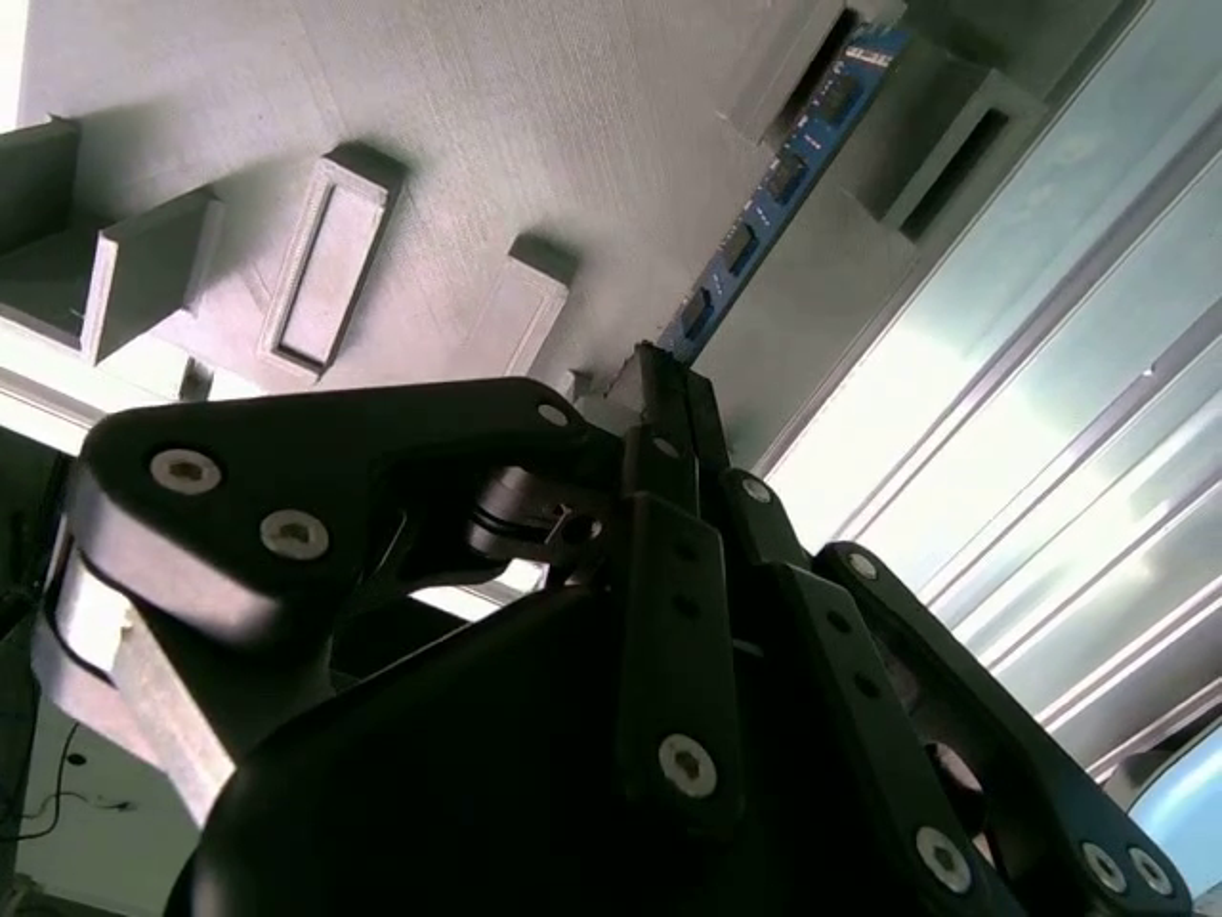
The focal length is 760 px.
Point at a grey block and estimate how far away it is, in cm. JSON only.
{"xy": [354, 186], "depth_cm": 17.3}
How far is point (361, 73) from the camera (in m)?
0.170
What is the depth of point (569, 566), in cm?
11.2
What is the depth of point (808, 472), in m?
0.230
